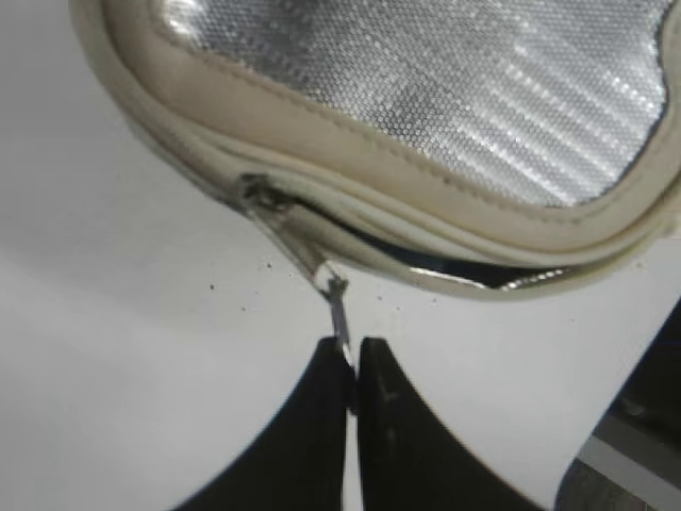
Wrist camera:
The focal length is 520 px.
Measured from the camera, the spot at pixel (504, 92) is 11 centimeters away.
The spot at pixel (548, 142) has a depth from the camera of 11 centimeters.
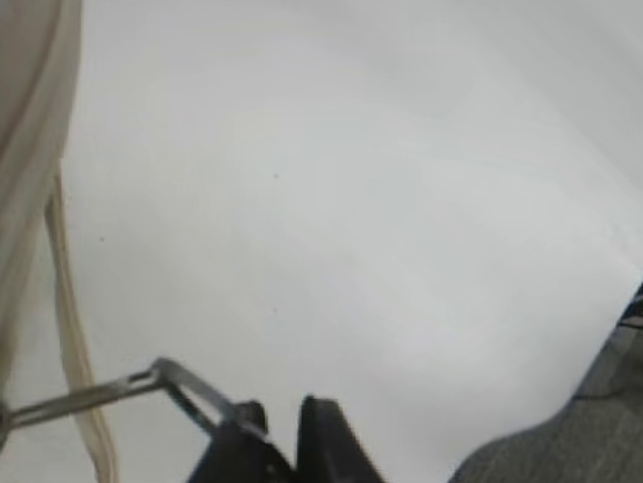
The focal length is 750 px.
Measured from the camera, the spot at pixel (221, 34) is 33 centimeters away.
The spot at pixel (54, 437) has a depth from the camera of 26 centimeters.
